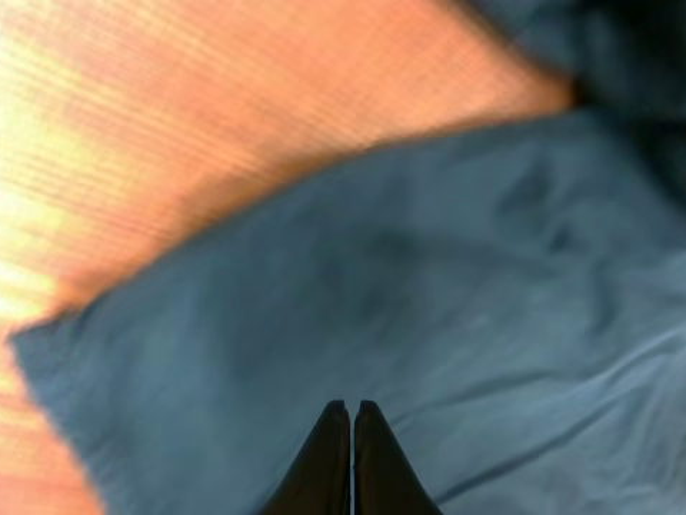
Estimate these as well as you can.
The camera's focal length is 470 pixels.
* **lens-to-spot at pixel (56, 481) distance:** 5 inches
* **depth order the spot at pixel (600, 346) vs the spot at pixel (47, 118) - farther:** the spot at pixel (600, 346)
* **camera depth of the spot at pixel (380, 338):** 6 inches
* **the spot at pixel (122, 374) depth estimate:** 5 inches
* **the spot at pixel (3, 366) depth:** 5 inches
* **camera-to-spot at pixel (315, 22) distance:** 5 inches
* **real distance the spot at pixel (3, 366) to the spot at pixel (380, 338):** 4 inches
